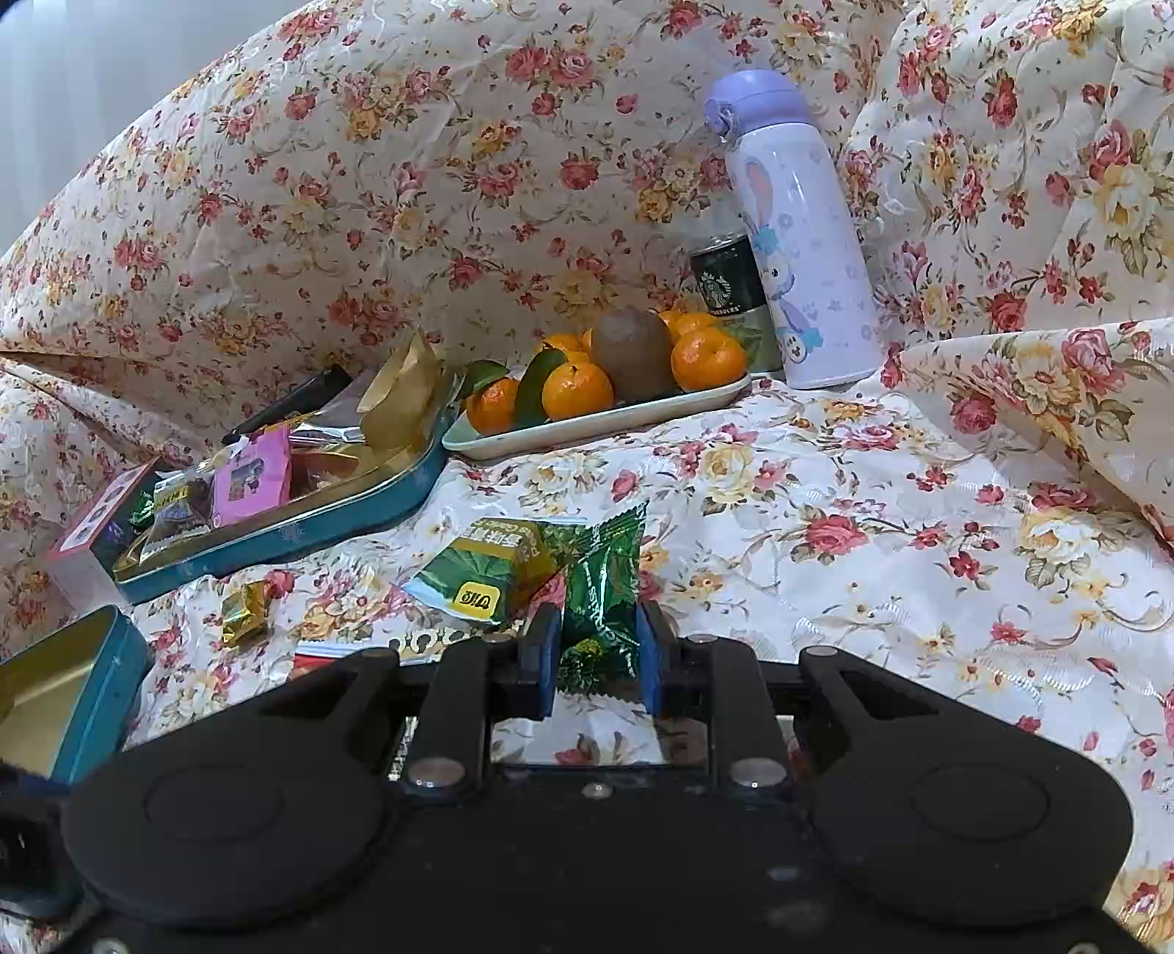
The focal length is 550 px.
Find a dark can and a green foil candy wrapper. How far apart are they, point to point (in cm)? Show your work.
Dark can: pixel (723, 263), depth ~ 33.4 cm
Green foil candy wrapper: pixel (605, 577), depth ~ 14.4 cm
Difference across the image ~ 18.6 cm
Depth difference = 33.4 - 14.4 = 19.0 cm
Total distance = sqrt(difference across the image**2 + depth difference**2) = sqrt(18.6**2 + 19.0**2) = 26.6 cm
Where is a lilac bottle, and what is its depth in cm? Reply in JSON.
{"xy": [780, 166], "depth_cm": 25.6}
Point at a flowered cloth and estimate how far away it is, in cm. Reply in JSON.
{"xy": [478, 173], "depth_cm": 33.8}
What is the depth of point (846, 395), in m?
0.272
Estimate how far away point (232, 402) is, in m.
0.452
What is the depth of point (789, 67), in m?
0.265
